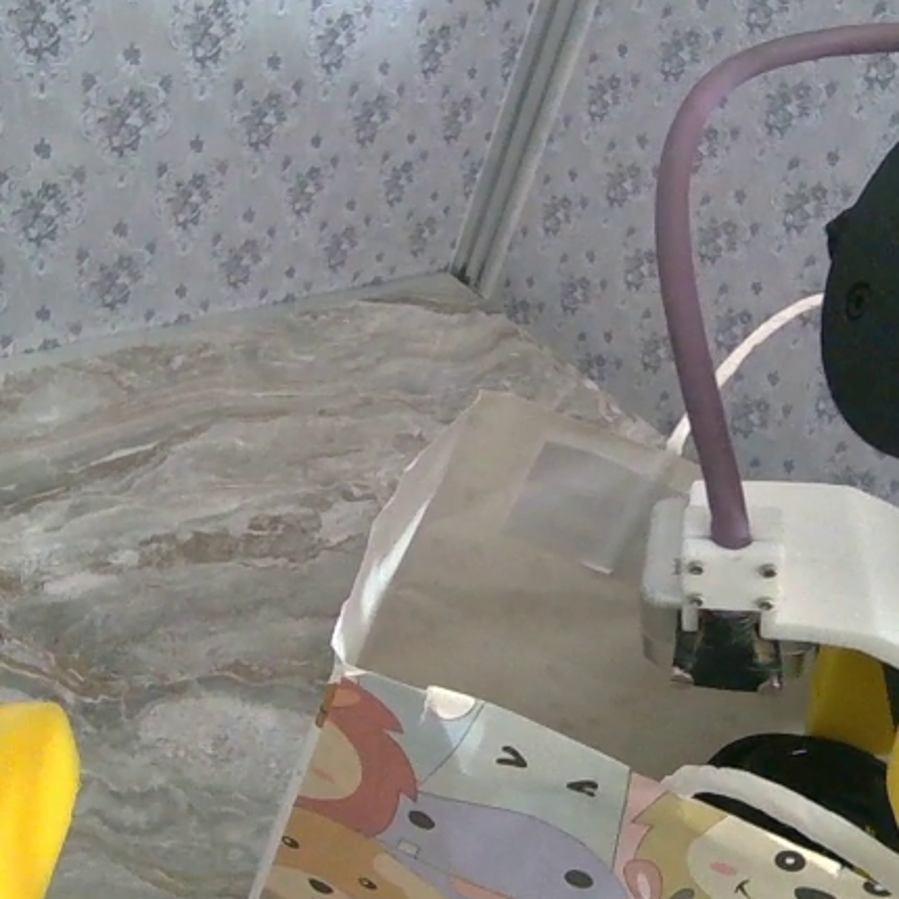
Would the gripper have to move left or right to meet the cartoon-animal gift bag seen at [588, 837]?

Right

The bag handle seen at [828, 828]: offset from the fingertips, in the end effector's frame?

Right by 0.067 metres, down by 0.063 metres and forward by 0.041 metres

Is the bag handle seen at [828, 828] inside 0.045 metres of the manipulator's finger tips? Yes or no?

No

